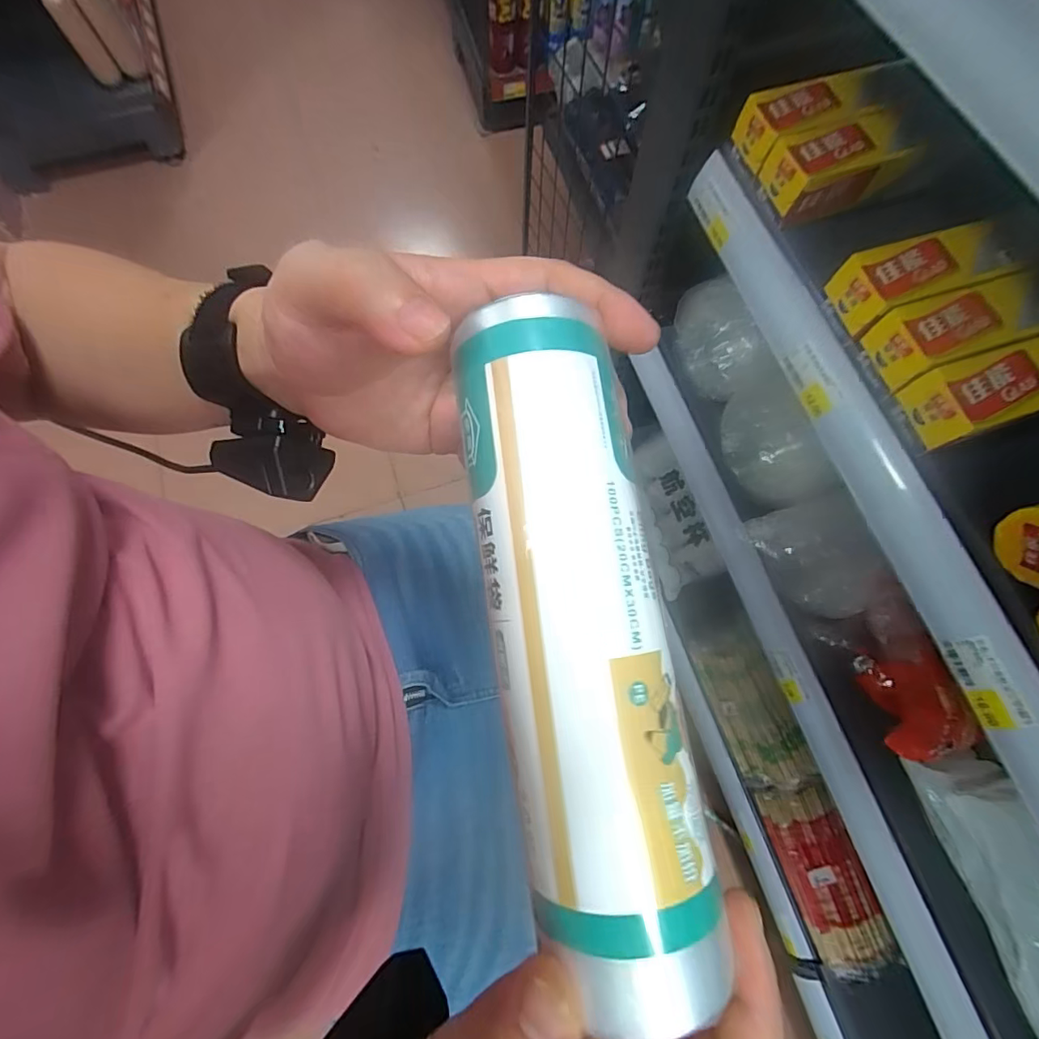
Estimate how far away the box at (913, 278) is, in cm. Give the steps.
Edge pixels: (831, 307), (989, 227)
True span ≈ 12.9 cm
Span in the image = √((989 - 831)² + (307 - 227)²) = 177 px
Focal length ≈ 500 px
Distance = focal length × true span / span in the image = 500 × 12.9 / 177 = 36.4 cm
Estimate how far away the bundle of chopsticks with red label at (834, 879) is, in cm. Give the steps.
Edge pixels: (783, 789), (864, 978)
True span ≈ 30.7 cm
Span in the image = √((864 - 783)² + (978 - 789)²) = 206 px
Distance = focal length × true span / span in the image = 500 × 30.7 / 206 = 74.5 cm
